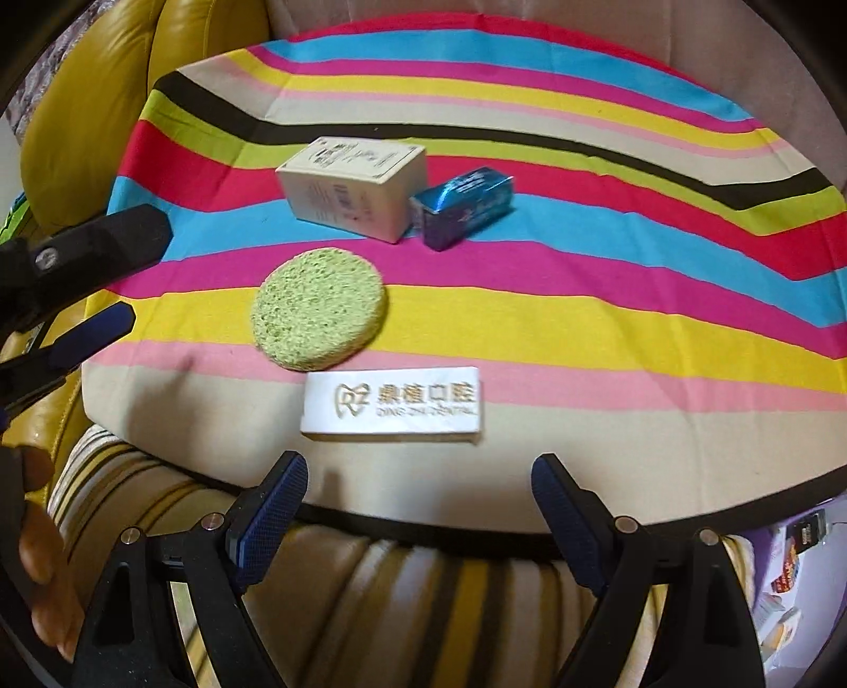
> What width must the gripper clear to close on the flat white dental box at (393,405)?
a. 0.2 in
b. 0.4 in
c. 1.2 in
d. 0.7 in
c. 1.2 in
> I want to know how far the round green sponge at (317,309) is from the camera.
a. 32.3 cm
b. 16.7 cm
b. 16.7 cm
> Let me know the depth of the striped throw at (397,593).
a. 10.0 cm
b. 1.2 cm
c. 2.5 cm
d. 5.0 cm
a. 10.0 cm
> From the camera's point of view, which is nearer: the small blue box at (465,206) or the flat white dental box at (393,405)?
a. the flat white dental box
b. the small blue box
a. the flat white dental box
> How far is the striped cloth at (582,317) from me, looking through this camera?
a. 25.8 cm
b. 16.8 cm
b. 16.8 cm
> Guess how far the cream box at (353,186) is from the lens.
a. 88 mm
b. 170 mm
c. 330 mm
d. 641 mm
b. 170 mm
